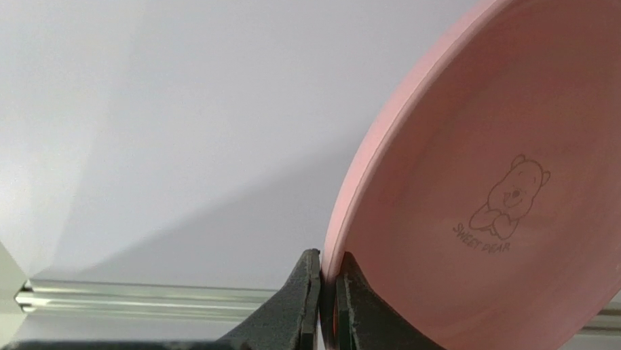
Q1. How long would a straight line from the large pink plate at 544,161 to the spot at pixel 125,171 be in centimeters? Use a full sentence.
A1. The large pink plate at 544,161 and the spot at pixel 125,171 sit about 40.1 centimeters from each other.

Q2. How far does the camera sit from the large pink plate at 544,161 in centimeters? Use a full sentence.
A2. The depth at the large pink plate at 544,161 is 17.4 centimeters.

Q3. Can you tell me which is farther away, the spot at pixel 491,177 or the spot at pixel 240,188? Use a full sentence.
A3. Between the spot at pixel 491,177 and the spot at pixel 240,188, the object deeper in the scene is the spot at pixel 240,188.

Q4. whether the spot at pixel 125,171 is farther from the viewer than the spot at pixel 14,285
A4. no

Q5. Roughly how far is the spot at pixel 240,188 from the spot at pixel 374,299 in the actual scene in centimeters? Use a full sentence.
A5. The spot at pixel 240,188 and the spot at pixel 374,299 are 37.2 centimeters apart.

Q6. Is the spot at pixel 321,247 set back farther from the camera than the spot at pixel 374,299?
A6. yes

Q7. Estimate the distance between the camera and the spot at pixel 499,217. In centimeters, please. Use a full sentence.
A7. From the lens, the spot at pixel 499,217 is about 17.9 centimeters away.

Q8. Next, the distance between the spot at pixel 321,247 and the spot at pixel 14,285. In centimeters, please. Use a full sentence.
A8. Taking depth into account, the spot at pixel 321,247 and the spot at pixel 14,285 are 44.5 centimeters apart.

